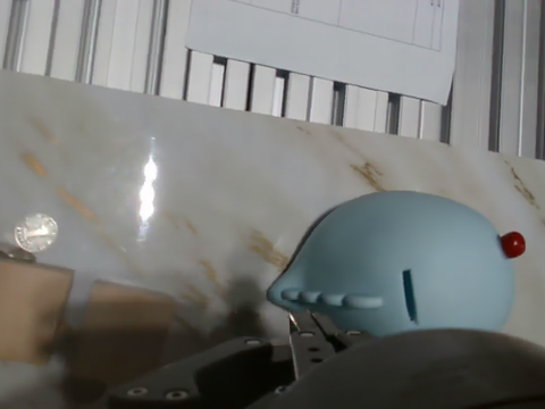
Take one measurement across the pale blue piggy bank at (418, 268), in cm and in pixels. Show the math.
True span ~ 12.6 cm
Opposite edges: (302, 244), (513, 288)
Span in the image = sqrt((513 - 302)**2 + (288 - 244)**2) = 216 px
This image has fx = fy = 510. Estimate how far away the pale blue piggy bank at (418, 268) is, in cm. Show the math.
Distance = focal length * true span / span in the image = 510 * 12.6 / 216 = 29.8 cm
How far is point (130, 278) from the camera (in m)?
0.34
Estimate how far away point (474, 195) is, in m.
0.40
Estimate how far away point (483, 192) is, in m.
0.40
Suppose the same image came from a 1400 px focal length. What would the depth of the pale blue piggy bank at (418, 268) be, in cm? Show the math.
Distance = focal length * true span / span in the image = 1400 * 12.6 / 216 = 81.7 cm
